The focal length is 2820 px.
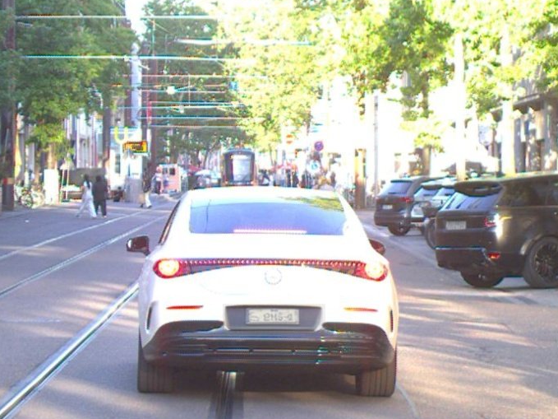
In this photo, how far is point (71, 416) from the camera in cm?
1786

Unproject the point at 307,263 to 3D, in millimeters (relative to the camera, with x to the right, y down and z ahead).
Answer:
(191, 361, 18923)

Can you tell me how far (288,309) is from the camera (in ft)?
61.2

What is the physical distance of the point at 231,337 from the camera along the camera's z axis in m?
18.6

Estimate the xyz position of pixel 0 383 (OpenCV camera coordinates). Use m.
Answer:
(-2.06, 1.27, 20.78)

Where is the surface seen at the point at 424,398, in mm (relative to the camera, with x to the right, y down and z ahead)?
(1019, 1315, 19733)

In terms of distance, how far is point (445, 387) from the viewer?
21.1 meters

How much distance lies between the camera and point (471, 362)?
23.6 m

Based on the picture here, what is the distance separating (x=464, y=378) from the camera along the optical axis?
21994mm

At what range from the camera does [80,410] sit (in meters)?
18.4

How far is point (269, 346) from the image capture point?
18.5 meters

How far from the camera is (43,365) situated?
2280cm
